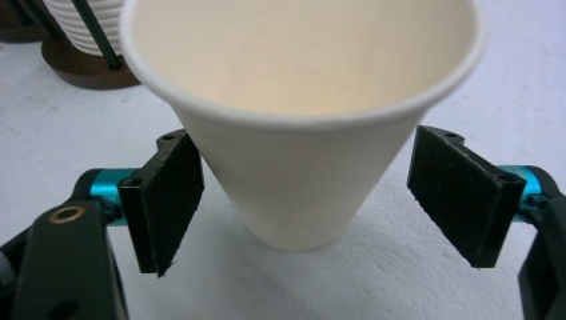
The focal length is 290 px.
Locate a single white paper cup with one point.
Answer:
(301, 134)

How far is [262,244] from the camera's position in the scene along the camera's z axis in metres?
0.12

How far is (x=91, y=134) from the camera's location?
161 mm

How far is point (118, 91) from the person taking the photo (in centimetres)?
18.1

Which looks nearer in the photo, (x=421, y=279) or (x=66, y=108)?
(x=421, y=279)

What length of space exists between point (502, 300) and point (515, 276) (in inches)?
0.47

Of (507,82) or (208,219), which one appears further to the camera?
(507,82)

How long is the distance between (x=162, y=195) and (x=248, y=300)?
64mm

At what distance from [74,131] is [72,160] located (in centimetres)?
2.2

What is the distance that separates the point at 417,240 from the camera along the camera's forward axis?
4.75 inches

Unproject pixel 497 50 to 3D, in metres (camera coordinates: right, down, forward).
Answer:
(0.144, -0.074, 0.193)

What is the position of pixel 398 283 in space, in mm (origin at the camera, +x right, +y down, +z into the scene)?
(45, 48, 111)

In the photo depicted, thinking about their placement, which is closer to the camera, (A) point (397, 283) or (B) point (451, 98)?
(A) point (397, 283)

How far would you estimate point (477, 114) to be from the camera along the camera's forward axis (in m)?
0.16

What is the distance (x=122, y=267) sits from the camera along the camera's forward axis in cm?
11.8

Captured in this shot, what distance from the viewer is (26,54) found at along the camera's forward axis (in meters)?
0.21

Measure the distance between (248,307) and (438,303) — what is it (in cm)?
7.0

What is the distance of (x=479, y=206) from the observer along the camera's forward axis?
66 millimetres
